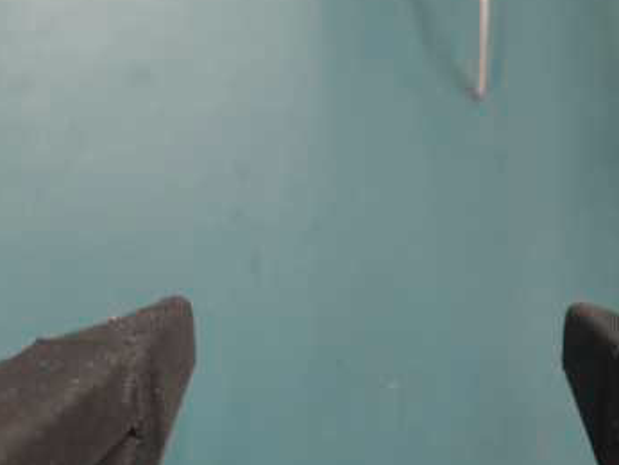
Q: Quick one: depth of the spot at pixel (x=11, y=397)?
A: 11.9 centimeters
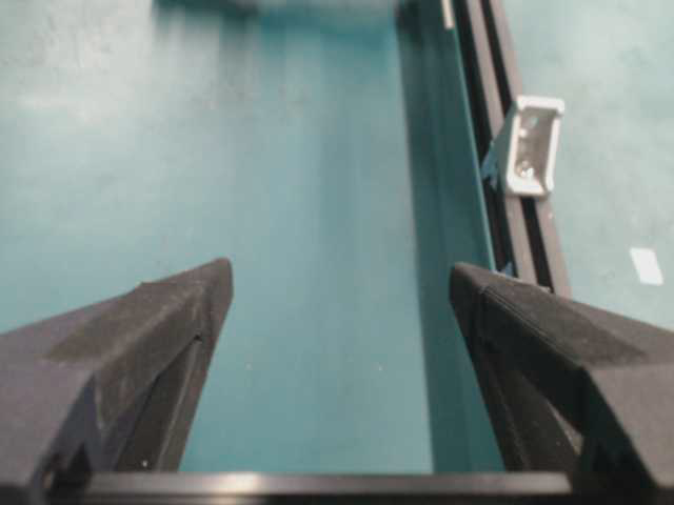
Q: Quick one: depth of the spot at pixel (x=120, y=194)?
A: 28.8 centimeters
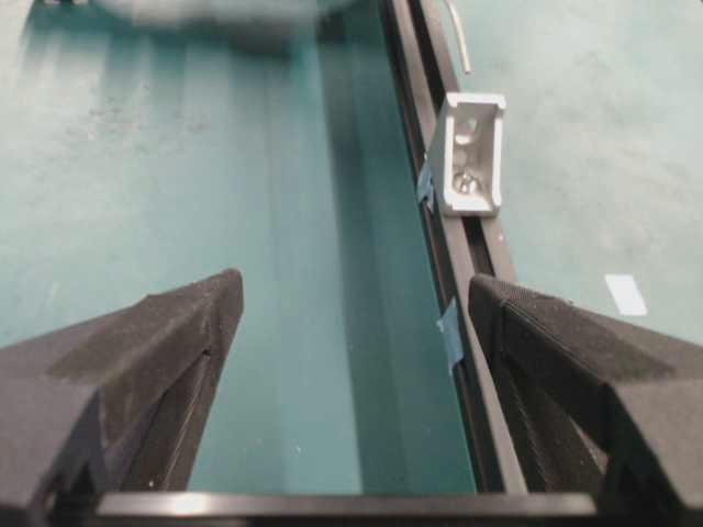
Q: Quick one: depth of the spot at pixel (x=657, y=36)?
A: 38.2 centimeters
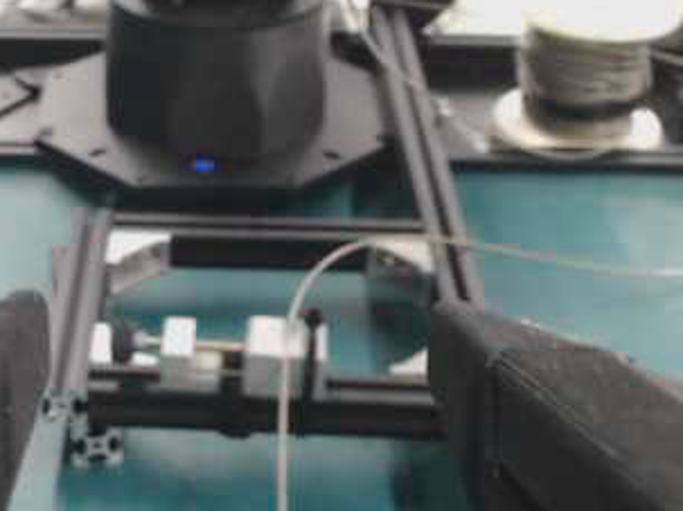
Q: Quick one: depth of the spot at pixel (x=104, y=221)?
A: 68.3 centimeters
